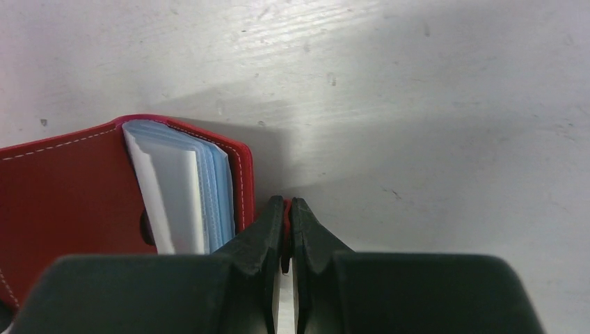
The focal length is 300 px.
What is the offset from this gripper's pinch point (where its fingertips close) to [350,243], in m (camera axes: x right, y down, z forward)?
(0.032, 0.020, 0.002)

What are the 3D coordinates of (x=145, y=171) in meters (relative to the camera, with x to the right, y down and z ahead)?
(-0.067, 0.002, 0.136)

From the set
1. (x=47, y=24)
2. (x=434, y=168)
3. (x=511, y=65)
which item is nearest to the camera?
(x=511, y=65)

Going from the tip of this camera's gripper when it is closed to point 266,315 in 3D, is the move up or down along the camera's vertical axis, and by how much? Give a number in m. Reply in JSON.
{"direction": "down", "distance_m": 0.020}

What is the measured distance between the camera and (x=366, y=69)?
0.121 metres

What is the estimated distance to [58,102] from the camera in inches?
6.46

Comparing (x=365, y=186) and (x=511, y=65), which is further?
(x=365, y=186)

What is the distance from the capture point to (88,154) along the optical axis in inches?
4.73

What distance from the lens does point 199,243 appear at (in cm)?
13.8

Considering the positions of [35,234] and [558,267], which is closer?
[35,234]

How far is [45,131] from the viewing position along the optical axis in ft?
0.572

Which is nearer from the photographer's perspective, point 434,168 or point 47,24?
point 434,168

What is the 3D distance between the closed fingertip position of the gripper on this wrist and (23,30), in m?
0.161

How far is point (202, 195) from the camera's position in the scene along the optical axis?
13.0cm

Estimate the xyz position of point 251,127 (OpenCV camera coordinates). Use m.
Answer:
(-0.019, -0.018, 0.142)

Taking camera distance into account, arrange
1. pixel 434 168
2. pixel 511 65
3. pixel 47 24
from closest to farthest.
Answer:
1. pixel 511 65
2. pixel 434 168
3. pixel 47 24

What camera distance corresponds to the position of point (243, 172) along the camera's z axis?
0.127 metres

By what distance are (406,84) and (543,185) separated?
0.225 feet

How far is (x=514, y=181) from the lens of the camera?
0.400 ft

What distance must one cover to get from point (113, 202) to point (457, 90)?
150 millimetres

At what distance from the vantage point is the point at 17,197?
0.341 feet

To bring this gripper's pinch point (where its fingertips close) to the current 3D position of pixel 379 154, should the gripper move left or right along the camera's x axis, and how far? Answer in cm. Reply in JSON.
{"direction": "right", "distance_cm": 4.1}

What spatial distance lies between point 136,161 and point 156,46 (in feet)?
0.178

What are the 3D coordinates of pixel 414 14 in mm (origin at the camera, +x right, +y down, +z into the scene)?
(45, -56, 110)

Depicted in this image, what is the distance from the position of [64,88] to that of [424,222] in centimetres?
19.6

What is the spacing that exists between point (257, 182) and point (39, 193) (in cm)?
8.6
